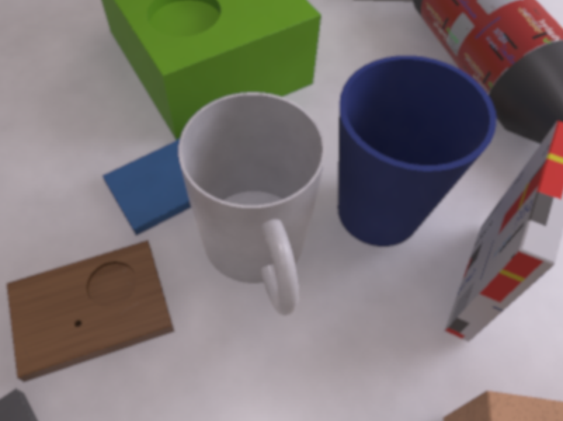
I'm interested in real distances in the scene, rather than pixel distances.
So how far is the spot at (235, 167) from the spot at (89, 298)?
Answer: Around 11.5 cm
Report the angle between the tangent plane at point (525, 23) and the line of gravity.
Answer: Around 78 degrees
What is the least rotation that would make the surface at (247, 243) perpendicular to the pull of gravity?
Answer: Around 88 degrees
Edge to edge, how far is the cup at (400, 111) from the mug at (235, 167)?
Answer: Around 1.1 cm
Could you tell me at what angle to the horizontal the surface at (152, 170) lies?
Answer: Around 0 degrees
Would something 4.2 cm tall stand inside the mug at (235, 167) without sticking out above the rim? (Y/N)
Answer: Y
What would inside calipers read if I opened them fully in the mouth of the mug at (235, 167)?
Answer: Around 6.8 cm
